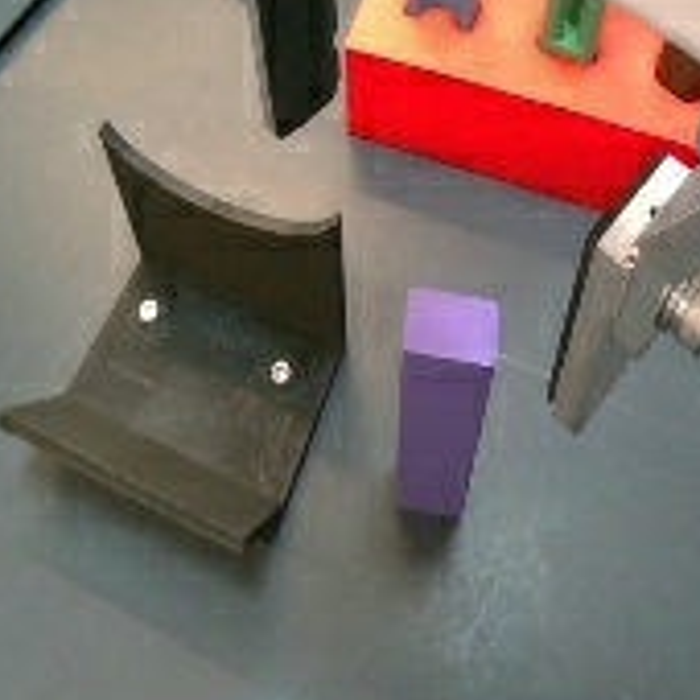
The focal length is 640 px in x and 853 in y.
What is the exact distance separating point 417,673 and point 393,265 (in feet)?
0.543

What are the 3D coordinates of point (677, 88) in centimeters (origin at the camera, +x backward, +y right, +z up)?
(-33.7, 17.8, 10.7)

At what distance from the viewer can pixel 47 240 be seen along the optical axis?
1.231ft

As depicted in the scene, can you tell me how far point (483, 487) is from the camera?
0.304 metres

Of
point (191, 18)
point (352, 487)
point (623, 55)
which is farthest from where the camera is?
point (191, 18)

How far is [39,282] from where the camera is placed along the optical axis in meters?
0.363

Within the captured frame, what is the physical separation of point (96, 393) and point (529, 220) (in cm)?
24.6

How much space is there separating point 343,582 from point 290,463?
49 millimetres

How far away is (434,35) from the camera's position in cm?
36.6

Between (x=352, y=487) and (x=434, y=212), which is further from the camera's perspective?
(x=434, y=212)

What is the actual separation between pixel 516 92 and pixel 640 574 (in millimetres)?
197

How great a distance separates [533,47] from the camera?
1.180ft

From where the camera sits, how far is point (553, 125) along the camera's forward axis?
0.348m

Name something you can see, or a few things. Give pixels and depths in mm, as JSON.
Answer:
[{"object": "thick red slab", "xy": [504, 105], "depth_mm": 351}, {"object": "fixture", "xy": [187, 360], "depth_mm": 330}]

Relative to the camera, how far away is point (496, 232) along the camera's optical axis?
369 mm

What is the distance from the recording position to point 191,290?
34.8 centimetres

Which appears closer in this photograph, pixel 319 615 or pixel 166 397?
pixel 319 615

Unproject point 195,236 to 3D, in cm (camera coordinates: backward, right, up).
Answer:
(-32.4, -7.6, 4.2)
